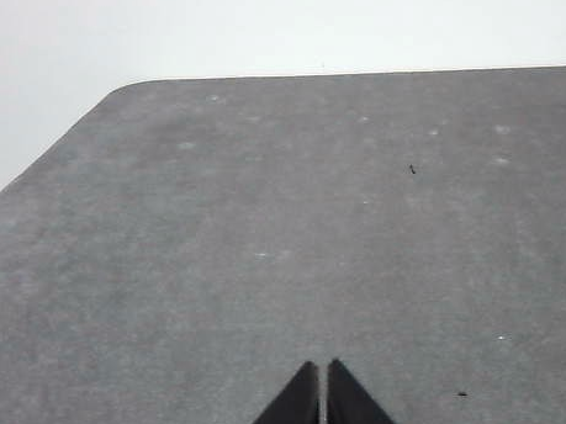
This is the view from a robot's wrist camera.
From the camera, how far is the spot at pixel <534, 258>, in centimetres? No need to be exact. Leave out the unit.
35
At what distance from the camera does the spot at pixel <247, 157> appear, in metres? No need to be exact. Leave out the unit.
0.52
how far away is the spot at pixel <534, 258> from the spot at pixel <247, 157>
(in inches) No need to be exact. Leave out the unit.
11
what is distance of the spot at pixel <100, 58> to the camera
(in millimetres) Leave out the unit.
725
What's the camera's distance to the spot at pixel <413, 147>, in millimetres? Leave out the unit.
508
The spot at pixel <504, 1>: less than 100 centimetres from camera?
Yes
